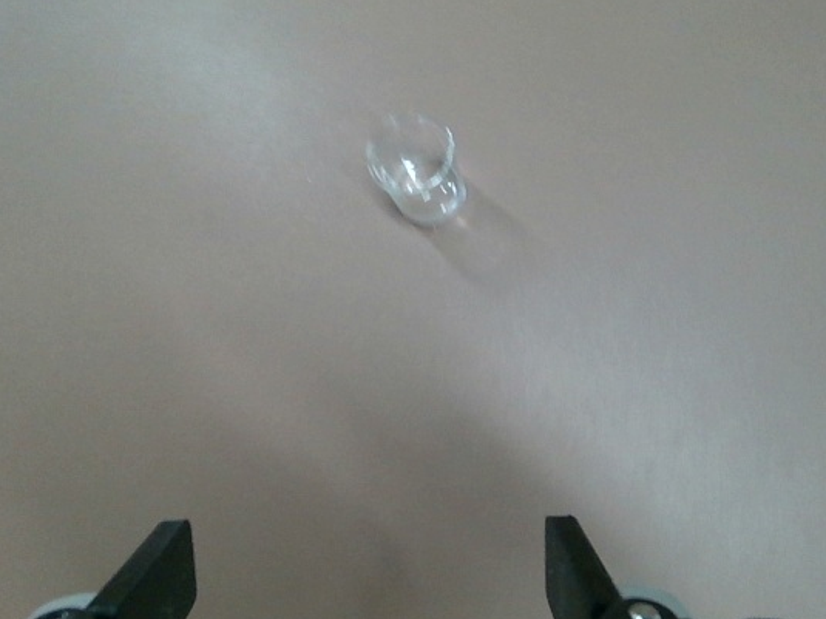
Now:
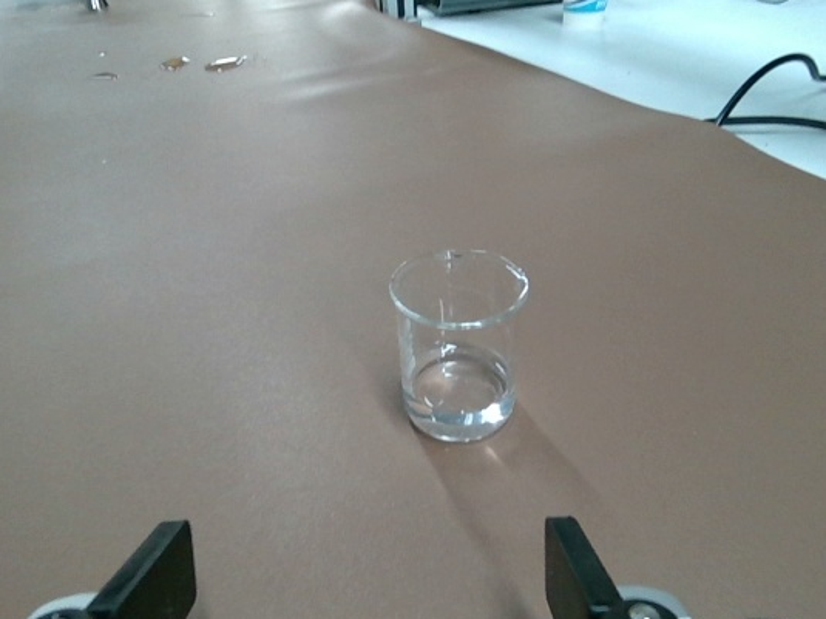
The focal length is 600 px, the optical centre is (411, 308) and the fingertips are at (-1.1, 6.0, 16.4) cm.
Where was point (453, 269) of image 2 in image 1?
[400, 127]
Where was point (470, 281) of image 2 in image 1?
[415, 136]
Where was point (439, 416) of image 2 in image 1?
[424, 214]
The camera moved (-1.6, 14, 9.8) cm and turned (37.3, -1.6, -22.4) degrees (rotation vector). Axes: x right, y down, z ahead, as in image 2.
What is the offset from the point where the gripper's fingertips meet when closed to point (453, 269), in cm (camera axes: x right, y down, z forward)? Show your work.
Match in image 1: (400, 127)
Lens distortion: small
Without the rotation = (400, 127) rotated by (-37.3, 1.6, 22.4) degrees = (409, 535)
Disparity in y = 535 − 269 = 266 px
Pixels from centre = 535 − 308 = 227 px
Depth = (focal length × move down − pixels from centre × move ahead) ÷ disparity = (600 × 14 − 227 × 9.8) ÷ 266 = (8400 − 2224.6) ÷ 266 = 6175.4 ÷ 266 = 23.2 cm
Right of the camera = (x − centre x) × depth ÷ focal length = (453 − 411) × 23.2 ÷ 600 = 1.6 cm
Down from the camera = (y − centre y) × depth ÷ focal length = (269 − 308) × 23.2 ÷ 600 = -1.5 cm
From the fingertips = (right, down, depth) − fingertips = (1.6, -1.5, 23.2) − (-1.1, 6.0, 16.4) = (2.7, -7.5, 6.8) cm
Between the fingers? no
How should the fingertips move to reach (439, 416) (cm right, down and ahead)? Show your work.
Match in image 1: (424, 214)
Lens distortion: small
Without the rotation = (424, 214) rotated by (-37.3, 1.6, 22.4) degrees = (398, 639)
Disparity in y = 639 − 416 = 223 px
Pixels from centre = 639 − 308 = 331 px
Depth = (focal length × move down − pixels from centre × move ahead) ÷ disparity = (600 × 14 − 331 × 9.8) ÷ 223 = (8400 − 3243.8) ÷ 223 = 5156.2 ÷ 223 = 23.1 cm
Right of the camera = (x − centre x) × depth ÷ focal length = (439 − 411) × 23.1 ÷ 600 = 1.1 cm
Down from the camera = (y − centre y) × depth ÷ focal length = (416 − 308) × 23.1 ÷ 600 = 4.2 cm
From the fingertips = (right, down, depth) − fingertips = (1.1, 4.2, 23.1) − (-1.1, 6.0, 16.4) = (2.2, -1.8, 6.7) cm
Between the fingers? no
